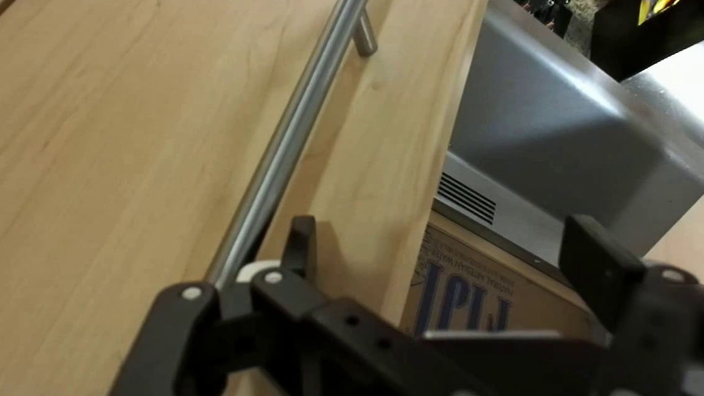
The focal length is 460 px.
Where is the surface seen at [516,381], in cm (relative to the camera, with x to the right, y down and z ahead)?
(3.0, 3.4, 8.5)

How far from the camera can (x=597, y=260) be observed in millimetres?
137

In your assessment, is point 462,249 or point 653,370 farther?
point 462,249

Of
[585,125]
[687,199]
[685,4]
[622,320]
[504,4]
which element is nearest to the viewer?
[622,320]

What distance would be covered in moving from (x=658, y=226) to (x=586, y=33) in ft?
2.87

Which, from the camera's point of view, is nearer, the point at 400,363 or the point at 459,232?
the point at 400,363

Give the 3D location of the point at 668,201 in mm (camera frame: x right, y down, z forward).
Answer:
(383, 4, 552)

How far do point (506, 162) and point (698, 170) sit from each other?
0.715 ft

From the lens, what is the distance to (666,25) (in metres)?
1.00

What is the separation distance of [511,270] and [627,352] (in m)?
0.53

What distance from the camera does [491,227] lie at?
1.794 ft

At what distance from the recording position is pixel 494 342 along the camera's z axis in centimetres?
9.5

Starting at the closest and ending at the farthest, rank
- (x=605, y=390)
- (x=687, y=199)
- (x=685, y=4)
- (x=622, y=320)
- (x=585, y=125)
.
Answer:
(x=605, y=390)
(x=622, y=320)
(x=585, y=125)
(x=687, y=199)
(x=685, y=4)

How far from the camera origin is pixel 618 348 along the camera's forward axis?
83 millimetres

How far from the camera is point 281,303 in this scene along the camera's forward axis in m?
0.10

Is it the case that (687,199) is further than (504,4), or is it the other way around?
(687,199)

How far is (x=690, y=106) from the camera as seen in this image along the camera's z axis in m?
1.07

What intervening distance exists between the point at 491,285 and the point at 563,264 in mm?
420

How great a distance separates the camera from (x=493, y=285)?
562 millimetres

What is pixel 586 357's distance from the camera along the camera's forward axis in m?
0.09

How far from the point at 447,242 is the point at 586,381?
0.47 meters

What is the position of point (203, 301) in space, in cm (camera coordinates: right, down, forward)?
(-3.4, 2.3, 10.4)

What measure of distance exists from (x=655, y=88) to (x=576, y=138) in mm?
722
